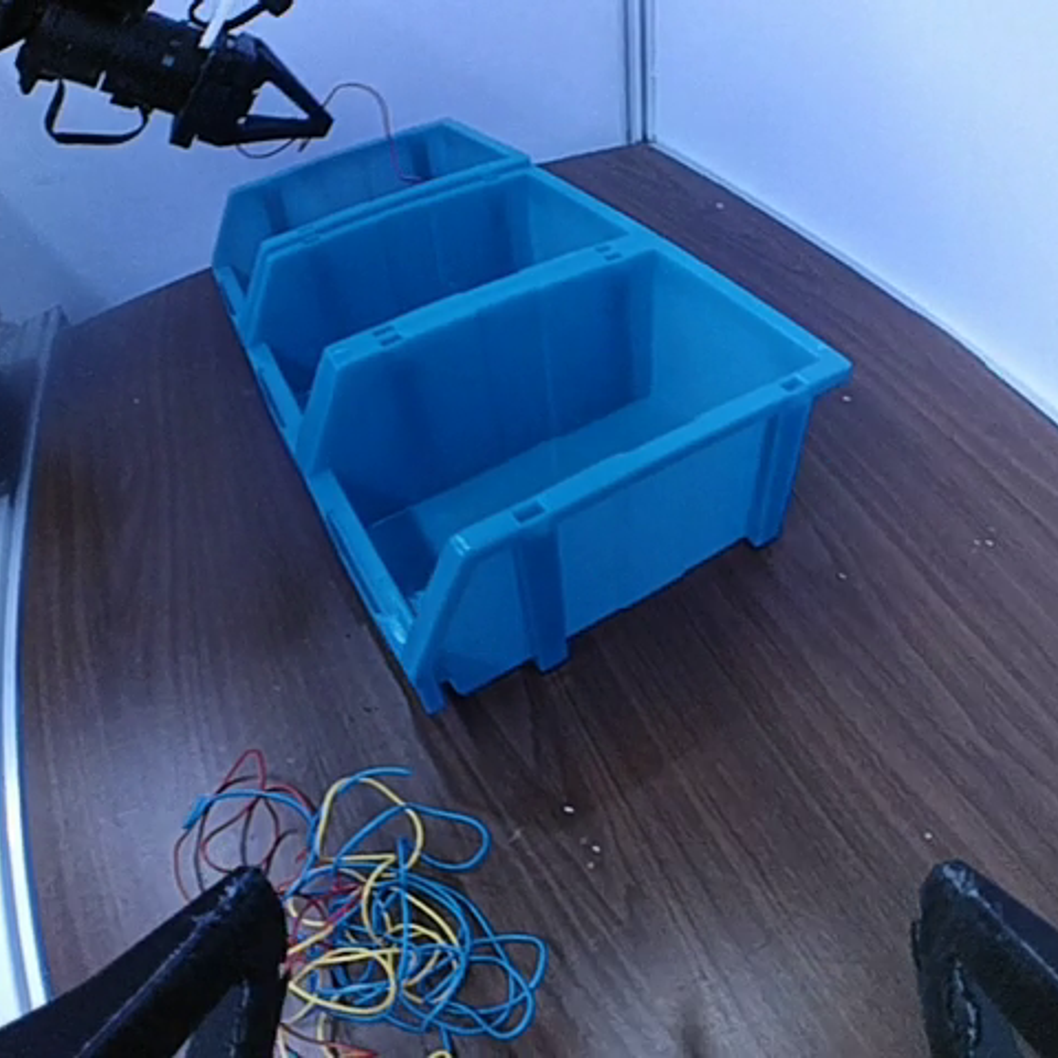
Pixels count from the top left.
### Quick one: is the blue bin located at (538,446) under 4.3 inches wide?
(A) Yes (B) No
(B) No

